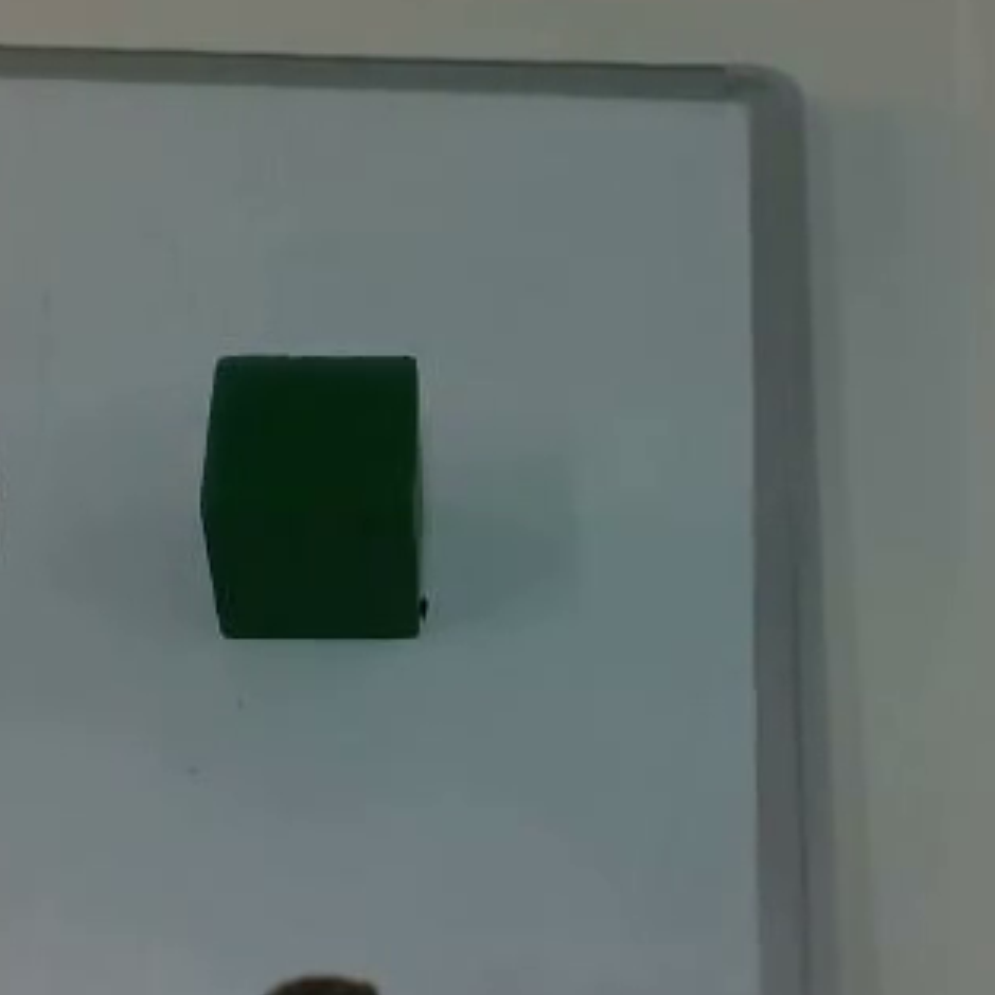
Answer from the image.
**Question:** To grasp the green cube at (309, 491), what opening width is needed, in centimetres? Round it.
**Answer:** 5 cm wide.

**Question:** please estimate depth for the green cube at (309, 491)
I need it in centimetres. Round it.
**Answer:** Roughly 43 cm.

